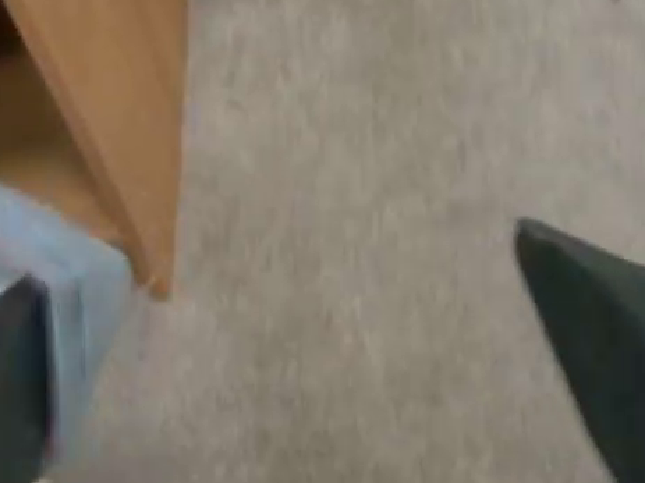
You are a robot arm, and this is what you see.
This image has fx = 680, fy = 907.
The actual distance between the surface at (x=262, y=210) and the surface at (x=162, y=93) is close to 12.6 cm.
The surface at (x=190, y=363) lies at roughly 54.4 cm from the camera.
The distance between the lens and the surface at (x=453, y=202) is 58.1 cm.
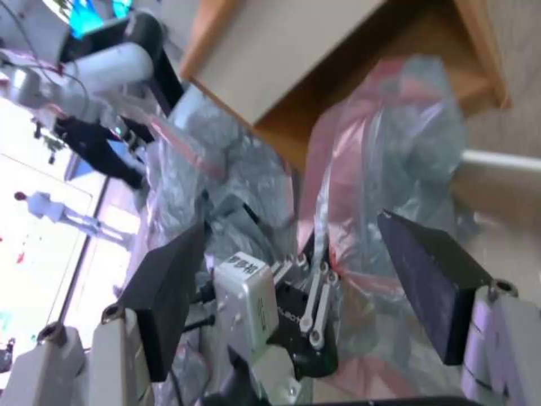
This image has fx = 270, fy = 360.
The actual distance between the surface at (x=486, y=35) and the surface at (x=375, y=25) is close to 29.9 cm.
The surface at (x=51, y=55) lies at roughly 133.6 cm from the camera.
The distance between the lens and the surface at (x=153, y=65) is 136.4 cm.
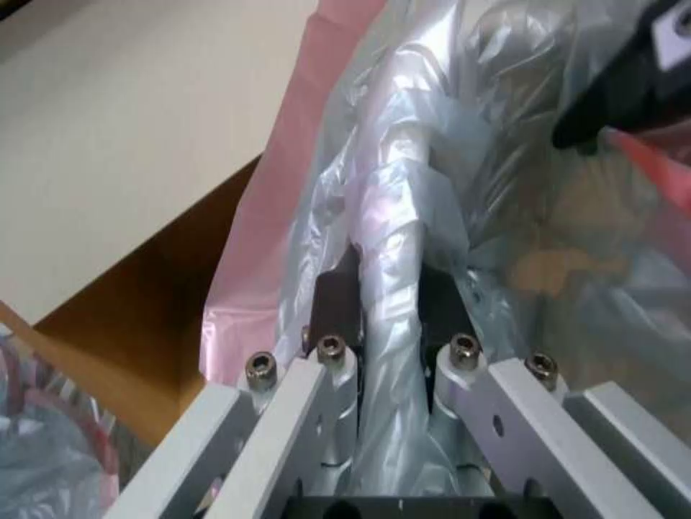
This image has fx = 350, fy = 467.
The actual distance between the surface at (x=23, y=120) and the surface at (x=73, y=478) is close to 41.4 cm.
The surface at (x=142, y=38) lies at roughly 25.2 cm from the camera.
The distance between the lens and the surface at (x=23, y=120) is 24.6 cm.
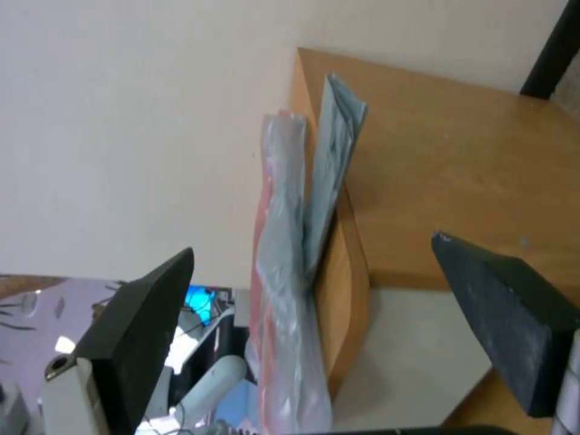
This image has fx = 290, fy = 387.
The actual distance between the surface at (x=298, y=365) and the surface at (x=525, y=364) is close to 14.7 cm.
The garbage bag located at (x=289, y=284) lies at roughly 22.0 cm from the camera.
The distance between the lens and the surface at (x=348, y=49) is 45.6 cm.
